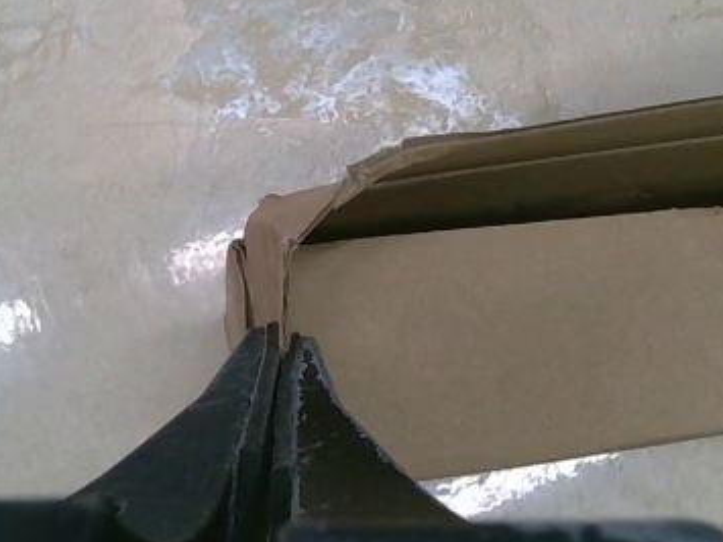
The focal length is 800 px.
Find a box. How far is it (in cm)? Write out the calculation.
Location: (605, 284)
Edge pixels: (585, 120), (631, 447)
Size in pixels = √((631 − 585)² + (447 − 120)²) = 330 px
Real size ≈ 7.0 cm
Distance = focal length × real size / size in pixels = 800 × 7.0 / 330 = 17.0 cm
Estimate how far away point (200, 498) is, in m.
0.08
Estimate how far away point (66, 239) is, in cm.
24.6
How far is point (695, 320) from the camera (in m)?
0.17
